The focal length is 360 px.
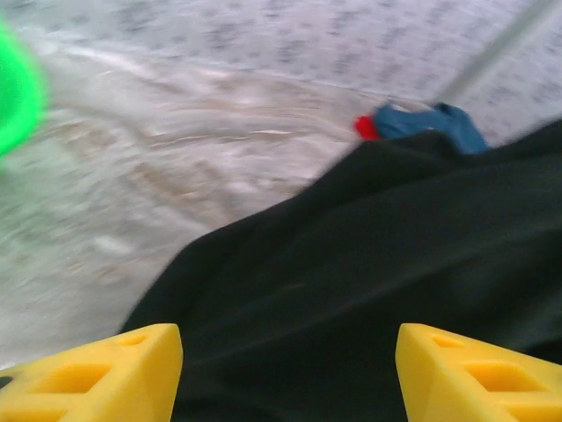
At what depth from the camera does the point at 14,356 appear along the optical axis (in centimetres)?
24.1

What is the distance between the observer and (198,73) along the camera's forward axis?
18.93 inches

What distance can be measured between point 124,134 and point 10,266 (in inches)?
6.64

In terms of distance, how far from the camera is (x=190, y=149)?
40.6 centimetres

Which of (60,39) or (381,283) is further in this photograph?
(60,39)

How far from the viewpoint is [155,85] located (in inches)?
17.04

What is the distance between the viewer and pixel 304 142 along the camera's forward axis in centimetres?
50.8

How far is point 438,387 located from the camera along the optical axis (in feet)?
0.228

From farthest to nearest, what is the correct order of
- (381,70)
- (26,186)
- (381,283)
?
(381,70) > (26,186) > (381,283)

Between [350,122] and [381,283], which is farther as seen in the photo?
[350,122]

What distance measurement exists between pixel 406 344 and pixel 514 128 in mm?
780

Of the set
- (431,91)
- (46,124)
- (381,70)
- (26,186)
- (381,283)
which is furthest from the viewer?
(431,91)

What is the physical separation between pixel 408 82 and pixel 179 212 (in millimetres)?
586

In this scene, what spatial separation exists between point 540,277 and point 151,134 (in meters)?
0.372

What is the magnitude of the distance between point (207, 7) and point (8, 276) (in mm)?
375

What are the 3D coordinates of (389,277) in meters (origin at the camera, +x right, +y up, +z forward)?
(0.041, -0.026, 0.137)

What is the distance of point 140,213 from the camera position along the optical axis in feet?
1.107

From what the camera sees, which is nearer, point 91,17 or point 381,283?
point 381,283

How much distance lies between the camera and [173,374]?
0.089 m

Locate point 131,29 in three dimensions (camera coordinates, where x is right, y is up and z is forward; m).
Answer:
(-0.187, 0.226, 0.444)

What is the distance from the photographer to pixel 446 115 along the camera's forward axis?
2.089 ft

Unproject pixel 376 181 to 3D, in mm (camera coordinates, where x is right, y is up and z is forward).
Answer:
(46, 14, 171)
